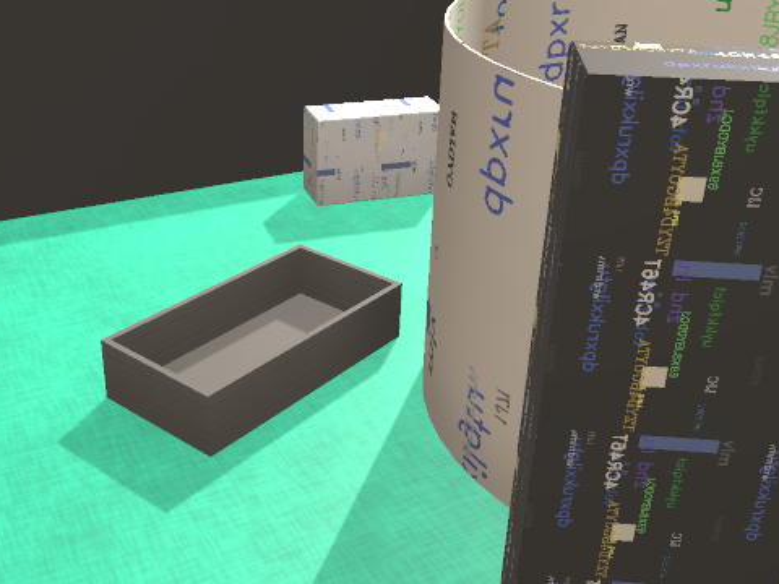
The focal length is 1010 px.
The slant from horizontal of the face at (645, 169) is 90 deg.
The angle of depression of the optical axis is 28 deg.
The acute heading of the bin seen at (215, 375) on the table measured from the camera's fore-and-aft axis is 36 deg.
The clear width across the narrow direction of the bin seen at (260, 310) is 5.9 cm.
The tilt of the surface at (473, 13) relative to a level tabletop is 90 deg.
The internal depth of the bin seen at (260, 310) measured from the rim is 2.6 cm.
